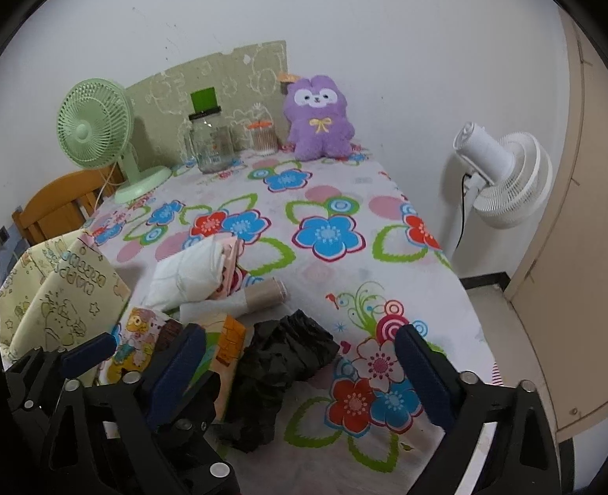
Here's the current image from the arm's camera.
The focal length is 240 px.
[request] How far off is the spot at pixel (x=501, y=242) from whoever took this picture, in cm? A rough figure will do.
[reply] 82 cm
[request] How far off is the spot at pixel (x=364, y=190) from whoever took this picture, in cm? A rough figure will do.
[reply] 35 cm
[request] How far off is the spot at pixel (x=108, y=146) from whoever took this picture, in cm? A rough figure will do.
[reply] 34 cm
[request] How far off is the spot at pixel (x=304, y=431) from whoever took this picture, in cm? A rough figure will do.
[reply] 12 cm
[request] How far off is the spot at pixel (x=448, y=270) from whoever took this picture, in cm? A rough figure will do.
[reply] 21 cm
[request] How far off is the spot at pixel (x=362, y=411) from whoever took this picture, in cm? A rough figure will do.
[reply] 13 cm
